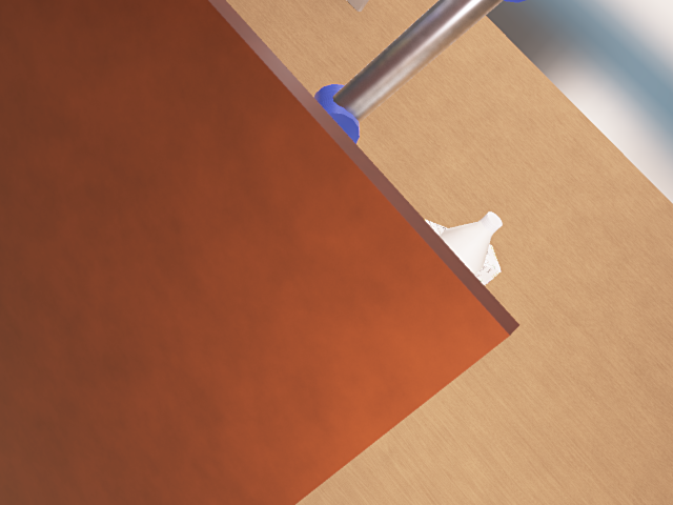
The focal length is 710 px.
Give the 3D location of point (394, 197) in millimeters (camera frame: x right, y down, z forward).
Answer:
(43, -40, 519)

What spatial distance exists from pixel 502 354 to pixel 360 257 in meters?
2.33

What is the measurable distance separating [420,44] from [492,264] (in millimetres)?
419

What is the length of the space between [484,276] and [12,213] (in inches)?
32.97

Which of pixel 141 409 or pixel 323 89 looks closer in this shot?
pixel 141 409

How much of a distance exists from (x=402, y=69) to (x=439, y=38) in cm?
8.6

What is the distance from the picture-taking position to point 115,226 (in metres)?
0.69

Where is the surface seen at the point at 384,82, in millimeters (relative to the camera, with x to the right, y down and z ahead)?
(88, -312, 1303)

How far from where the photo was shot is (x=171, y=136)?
613 mm

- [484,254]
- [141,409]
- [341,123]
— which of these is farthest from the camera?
[341,123]

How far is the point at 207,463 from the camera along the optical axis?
720mm

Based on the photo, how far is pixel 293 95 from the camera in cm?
53.1

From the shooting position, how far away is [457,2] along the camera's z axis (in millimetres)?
1204

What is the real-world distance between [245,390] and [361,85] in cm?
80.6

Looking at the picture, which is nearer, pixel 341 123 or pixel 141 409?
pixel 141 409

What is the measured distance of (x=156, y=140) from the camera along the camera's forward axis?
626 millimetres

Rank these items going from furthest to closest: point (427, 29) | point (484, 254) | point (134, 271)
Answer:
point (427, 29), point (484, 254), point (134, 271)

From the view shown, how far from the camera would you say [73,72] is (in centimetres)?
66.0

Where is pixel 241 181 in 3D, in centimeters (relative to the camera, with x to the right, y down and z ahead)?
(-7.8, -5.8, 58.4)

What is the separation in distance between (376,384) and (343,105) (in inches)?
34.21

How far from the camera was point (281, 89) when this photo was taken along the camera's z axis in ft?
1.76

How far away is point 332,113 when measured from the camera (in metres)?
1.33

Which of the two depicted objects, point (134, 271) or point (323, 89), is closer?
point (134, 271)
